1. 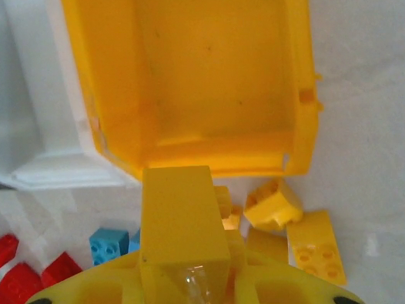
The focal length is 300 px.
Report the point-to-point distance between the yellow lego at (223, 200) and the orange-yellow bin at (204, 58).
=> 0.155 metres.
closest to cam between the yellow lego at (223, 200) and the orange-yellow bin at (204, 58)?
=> The yellow lego.
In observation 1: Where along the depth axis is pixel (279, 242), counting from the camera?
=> 0.241 metres.
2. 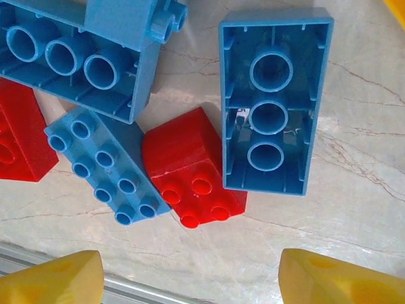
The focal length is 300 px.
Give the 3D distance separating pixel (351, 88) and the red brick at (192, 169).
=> 0.068 metres.
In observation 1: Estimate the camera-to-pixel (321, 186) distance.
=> 0.231 metres.
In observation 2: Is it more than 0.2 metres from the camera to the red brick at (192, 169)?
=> No.
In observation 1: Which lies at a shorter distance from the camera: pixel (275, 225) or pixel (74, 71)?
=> Pixel (74, 71).
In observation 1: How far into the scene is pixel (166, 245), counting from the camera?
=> 0.071 metres.
